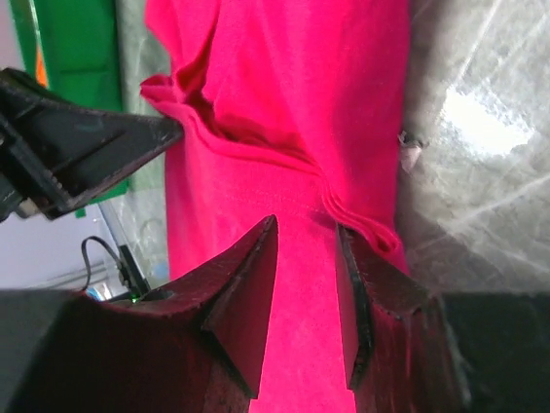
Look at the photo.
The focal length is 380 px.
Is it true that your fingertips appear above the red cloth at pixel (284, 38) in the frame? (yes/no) no
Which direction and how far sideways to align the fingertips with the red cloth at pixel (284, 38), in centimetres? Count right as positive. -0.6
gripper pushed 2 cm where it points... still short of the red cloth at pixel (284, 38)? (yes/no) yes
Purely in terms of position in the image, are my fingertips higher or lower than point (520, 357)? higher
